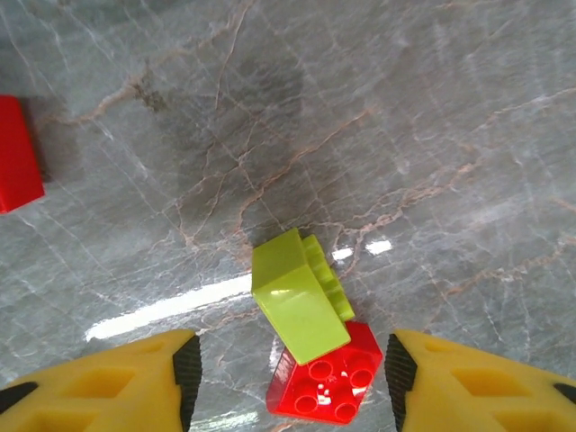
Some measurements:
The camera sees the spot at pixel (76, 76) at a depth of 11 centimeters.
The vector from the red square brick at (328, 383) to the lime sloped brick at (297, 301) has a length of 5 centimeters.
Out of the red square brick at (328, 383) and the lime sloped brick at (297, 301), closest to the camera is the lime sloped brick.
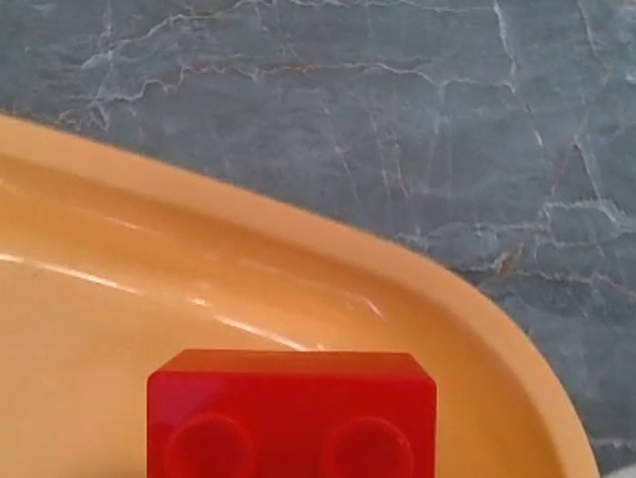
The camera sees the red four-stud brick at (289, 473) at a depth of 7 centimeters.
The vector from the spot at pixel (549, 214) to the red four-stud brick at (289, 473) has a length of 13 centimeters.
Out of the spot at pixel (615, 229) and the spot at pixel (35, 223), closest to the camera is the spot at pixel (35, 223).
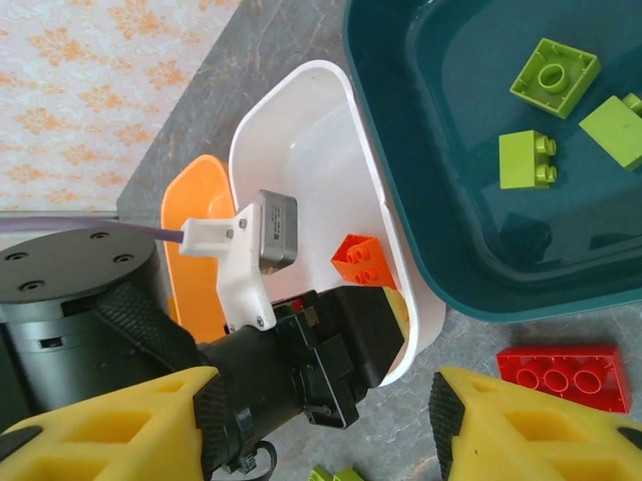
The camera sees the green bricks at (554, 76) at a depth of 22 centimeters.
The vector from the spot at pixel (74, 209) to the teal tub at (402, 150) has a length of 75 centimeters.
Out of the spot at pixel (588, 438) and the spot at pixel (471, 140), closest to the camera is the spot at pixel (588, 438).
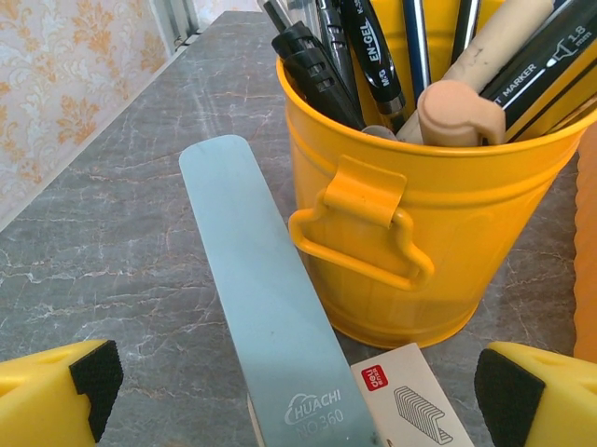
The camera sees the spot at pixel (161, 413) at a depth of 16 centimeters.
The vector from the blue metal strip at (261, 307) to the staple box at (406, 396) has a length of 7 centimeters.
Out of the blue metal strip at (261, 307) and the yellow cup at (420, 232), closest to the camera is the yellow cup.
